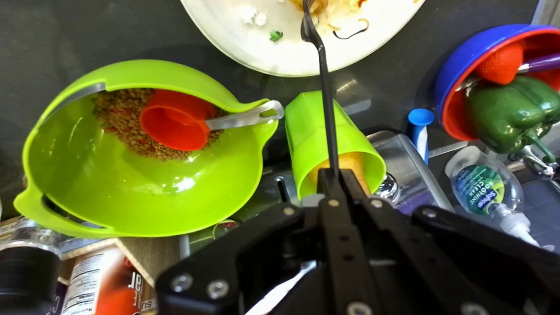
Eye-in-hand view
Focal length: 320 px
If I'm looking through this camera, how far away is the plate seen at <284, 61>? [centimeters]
29.9
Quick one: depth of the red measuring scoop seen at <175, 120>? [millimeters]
322
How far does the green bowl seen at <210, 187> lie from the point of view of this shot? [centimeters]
34.7
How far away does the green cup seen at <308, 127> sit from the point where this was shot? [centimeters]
30.9
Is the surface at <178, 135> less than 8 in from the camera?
nope
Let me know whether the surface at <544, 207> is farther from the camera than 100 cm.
nope
